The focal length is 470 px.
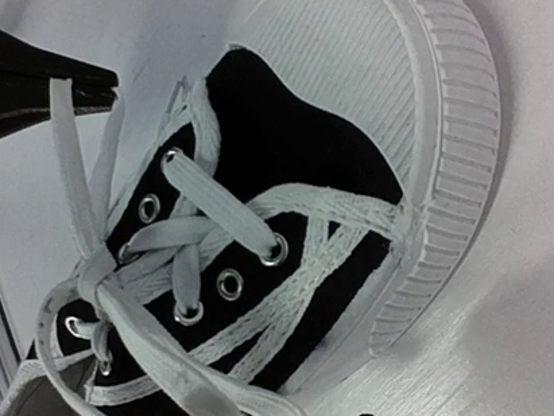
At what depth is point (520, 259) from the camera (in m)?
0.117

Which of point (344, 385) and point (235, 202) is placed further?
point (344, 385)

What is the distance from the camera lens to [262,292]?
0.116 meters

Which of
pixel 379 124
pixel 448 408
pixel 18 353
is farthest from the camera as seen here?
pixel 18 353

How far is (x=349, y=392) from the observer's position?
14.8cm

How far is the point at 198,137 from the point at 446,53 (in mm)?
71

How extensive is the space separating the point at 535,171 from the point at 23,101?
161 millimetres

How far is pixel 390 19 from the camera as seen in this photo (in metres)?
0.103

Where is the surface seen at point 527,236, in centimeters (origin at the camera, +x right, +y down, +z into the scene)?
(6.9, 0.8, 11.6)

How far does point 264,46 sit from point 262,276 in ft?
0.210

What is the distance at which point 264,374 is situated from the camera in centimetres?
11.6

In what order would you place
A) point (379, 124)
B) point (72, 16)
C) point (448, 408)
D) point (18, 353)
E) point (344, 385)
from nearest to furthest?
point (379, 124) < point (448, 408) < point (344, 385) < point (72, 16) < point (18, 353)

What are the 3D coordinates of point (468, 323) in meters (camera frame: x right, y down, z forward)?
(0.056, 0.034, 0.125)

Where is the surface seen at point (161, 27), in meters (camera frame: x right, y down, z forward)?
(-0.061, -0.095, 0.228)

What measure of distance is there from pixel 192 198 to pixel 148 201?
0.71 inches

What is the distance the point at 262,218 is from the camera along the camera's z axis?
0.118 metres

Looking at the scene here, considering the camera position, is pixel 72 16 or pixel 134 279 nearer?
pixel 134 279

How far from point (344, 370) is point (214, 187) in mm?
62

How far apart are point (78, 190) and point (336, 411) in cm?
11.1

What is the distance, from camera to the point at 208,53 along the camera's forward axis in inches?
7.96

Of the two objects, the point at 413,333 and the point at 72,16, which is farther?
the point at 72,16

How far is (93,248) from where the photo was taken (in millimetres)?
117

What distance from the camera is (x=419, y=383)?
0.436 ft
